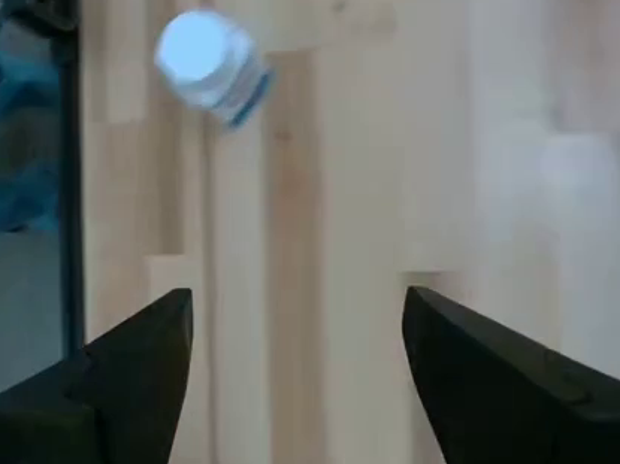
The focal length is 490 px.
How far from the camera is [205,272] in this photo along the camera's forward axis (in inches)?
13.24

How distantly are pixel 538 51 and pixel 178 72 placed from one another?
0.707ft

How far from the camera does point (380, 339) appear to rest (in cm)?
31.7

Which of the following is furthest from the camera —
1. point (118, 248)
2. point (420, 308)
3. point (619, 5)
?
point (118, 248)

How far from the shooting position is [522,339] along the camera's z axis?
0.08m

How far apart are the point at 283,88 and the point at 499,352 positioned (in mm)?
282

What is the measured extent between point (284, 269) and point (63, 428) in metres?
0.28

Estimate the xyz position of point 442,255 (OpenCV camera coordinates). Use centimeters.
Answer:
(8.2, 1.5, 31.3)

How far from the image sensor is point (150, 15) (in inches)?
13.64

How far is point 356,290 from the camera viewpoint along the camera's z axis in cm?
32.0

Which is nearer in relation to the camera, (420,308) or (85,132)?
(420,308)

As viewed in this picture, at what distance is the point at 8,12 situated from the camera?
305 mm

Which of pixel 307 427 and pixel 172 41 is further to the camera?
pixel 307 427

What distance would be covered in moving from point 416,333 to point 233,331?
0.811 feet

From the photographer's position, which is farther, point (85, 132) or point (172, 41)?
point (85, 132)

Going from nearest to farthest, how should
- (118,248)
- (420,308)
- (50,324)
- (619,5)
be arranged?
(420,308) → (619,5) → (118,248) → (50,324)

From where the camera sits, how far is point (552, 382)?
0.07m

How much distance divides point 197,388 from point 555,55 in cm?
31.3

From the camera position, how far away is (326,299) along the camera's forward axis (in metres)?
0.32

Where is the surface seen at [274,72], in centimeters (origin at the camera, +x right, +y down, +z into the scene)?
(-2.5, -11.0, 33.1)

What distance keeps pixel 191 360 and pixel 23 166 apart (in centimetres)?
115.2

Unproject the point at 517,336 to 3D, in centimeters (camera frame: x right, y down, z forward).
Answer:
(3.5, 1.8, 8.5)

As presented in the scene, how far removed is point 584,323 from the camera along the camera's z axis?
11.81 inches
